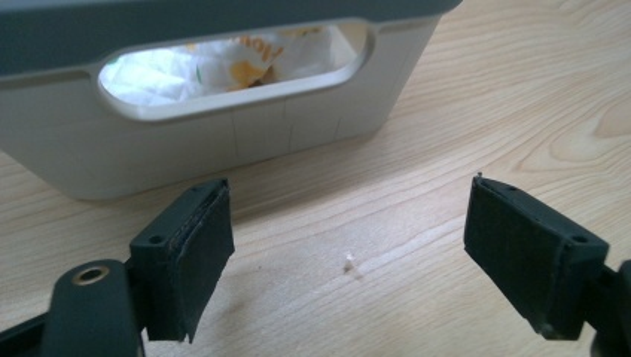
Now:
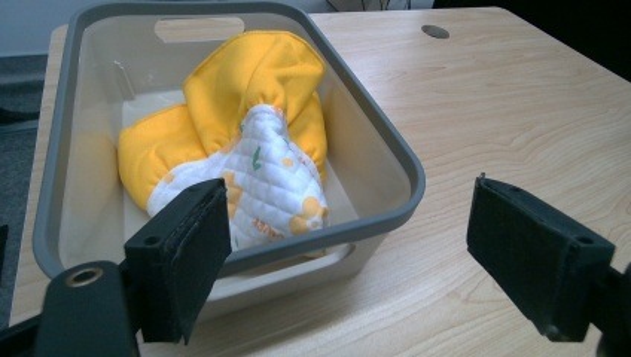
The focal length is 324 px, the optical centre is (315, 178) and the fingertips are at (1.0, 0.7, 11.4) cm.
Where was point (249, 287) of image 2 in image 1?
[216, 105]
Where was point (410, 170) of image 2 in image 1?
out of view
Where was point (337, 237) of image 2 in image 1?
[347, 9]
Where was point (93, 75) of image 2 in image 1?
out of view
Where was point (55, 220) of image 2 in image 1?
out of view
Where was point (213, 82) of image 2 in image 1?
out of view
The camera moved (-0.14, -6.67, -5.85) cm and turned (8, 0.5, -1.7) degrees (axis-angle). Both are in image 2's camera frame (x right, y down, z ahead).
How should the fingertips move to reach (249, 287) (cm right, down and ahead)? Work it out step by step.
Same point in image 1: (216, 105)
Lens distortion: small
Corrected for the turn = (216, 105) rotated by (-8, -0.5, 1.7) degrees = (217, 148)
Parallax in y = 148 - 287 = -139 px
Pixels from centre = 148 - 178 = -30 px
Depth = (focal length * move down - pixels from centre * move ahead) / parallax = (324 * (-6.67) - (-30) * (-5.85)) / (-139) = (-2161.08 - 175.5) / (-139) = -2336.58 / (-139) = 16.8 cm
Right of the camera = (x - centre x) * depth / focal length = (249 - 315) * 16.8 / 324 = -3.4 cm
Down from the camera = (y - centre y) * depth / focal length = (287 - 178) * 16.8 / 324 = 5.7 cm
From the fingertips = (right, down, depth) - fingertips = (-3.4, 5.7, 16.8) - (1.0, 0.7, 11.4) = (-4.4, 5.0, 5.4) cm
Between the fingers? no
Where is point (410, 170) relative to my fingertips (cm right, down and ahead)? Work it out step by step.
Same point in image 1: out of view, so can't triangulate
Estimated depth ≈ 19.6 cm
Right of the camera = (x - centre x) * depth / focal length = (410 - 315) * 19.6 / 324 = 5.7 cm
Down from the camera = (y - centre y) * depth / focal length = (170 - 178) * 19.6 / 324 = -0.5 cm
From the fingertips = (right, down, depth) - fingertips = (5.7, -0.5, 19.6) - (1.0, 0.7, 11.4) = (4.7, -1.2, 8.2) cm
Between the fingers? no
